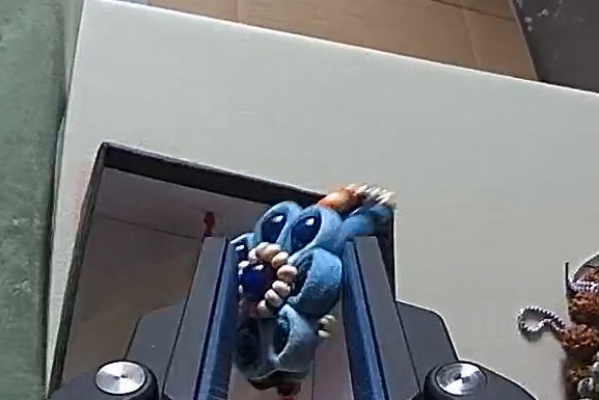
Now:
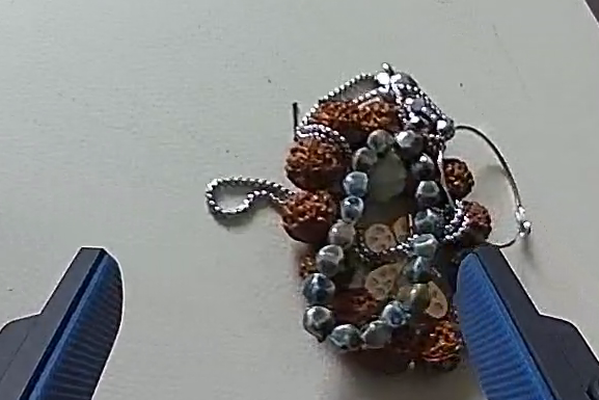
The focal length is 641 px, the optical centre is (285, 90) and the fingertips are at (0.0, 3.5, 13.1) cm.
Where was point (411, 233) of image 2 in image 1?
out of view
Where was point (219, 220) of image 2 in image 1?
[524, 335]
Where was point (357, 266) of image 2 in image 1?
out of view
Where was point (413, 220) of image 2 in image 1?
out of view
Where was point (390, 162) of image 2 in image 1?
out of view
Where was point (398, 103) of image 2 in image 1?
out of view
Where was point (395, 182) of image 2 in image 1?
out of view
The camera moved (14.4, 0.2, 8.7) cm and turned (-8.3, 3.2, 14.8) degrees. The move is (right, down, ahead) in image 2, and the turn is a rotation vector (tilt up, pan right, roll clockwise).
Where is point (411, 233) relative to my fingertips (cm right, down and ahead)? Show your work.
In image 1: out of view, so can't triangulate
Depth: about 21.5 cm
Right of the camera: about 4.4 cm
Down from the camera: about 4.9 cm
From the fingertips = (right, down, depth) - fingertips = (4.4, 4.9, 21.5) - (0.0, 3.5, 13.1) = (4.4, 1.4, 8.4) cm
Between the fingers? no
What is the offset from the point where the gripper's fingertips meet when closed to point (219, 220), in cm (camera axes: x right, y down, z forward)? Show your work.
In image 1: (524, 335)
Lens distortion: too large to triangulate
Depth: about 21.2 cm
Right of the camera = (x - centre x) * depth / focal length = (219 - 285) * 21.2 / 641 = -2.2 cm
Down from the camera = (y - centre y) * depth / focal length = (220 - 90) * 21.2 / 641 = 4.3 cm
From the fingertips = (right, down, depth) - fingertips = (-2.2, 4.3, 21.2) - (0.0, 3.5, 13.1) = (-2.2, 0.8, 8.1) cm
Between the fingers? no
